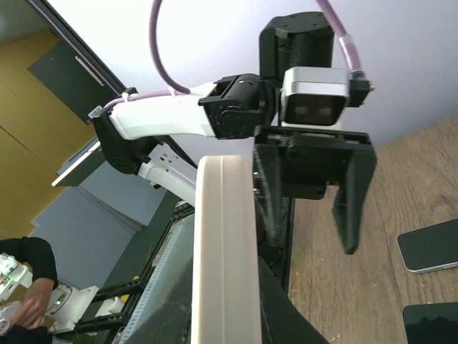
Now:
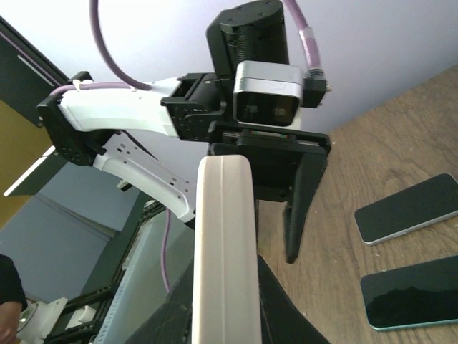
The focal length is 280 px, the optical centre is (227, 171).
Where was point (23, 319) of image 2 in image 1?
[58, 302]
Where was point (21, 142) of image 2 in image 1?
[64, 133]
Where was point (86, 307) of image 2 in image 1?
[116, 298]
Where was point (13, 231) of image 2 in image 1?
[50, 216]
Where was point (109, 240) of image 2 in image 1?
[136, 233]
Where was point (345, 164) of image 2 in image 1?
[389, 185]
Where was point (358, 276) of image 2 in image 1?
[400, 305]
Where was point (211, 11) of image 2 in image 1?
[262, 23]
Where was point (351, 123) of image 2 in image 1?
[397, 142]
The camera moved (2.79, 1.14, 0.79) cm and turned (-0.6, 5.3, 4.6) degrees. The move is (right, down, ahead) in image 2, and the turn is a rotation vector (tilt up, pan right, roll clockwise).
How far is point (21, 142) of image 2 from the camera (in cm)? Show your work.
Match in image 1: (64, 133)
Lens distortion: small
Without the rotation = (64, 133) rotated by (0.6, -5.3, -4.6) degrees = (24, 143)
Disparity in x = 24 - 21 = 3 px, too small to triangulate
Estimated depth ~ 307.7 cm
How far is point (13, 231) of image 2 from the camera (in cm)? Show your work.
Match in image 1: (50, 216)
Lens distortion: small
Without the rotation = (50, 216) rotated by (0.6, -5.3, -4.6) degrees = (16, 232)
Disparity in x = 16 - 13 = 3 px, too small to triangulate
Estimated depth ~ 287.4 cm
